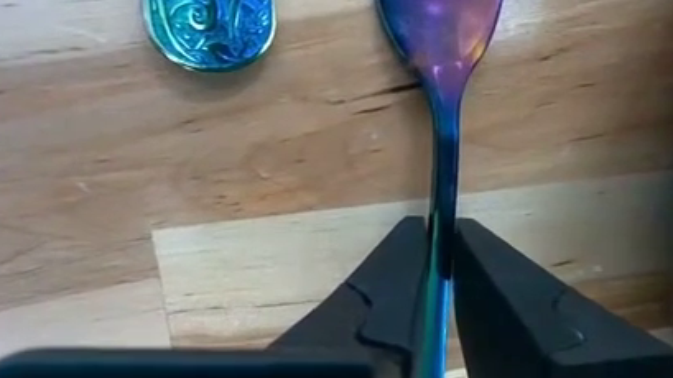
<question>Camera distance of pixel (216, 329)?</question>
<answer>Looks like 11.0 centimeters.</answer>
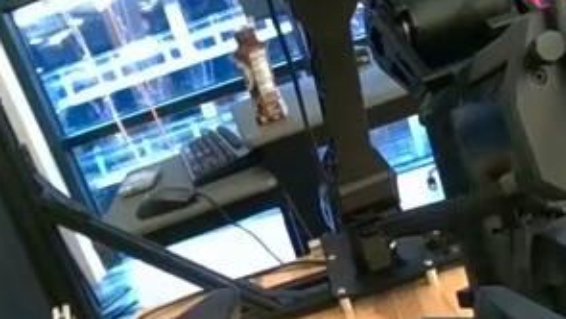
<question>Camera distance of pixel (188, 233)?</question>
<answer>Looks like 118.0 centimeters.</answer>
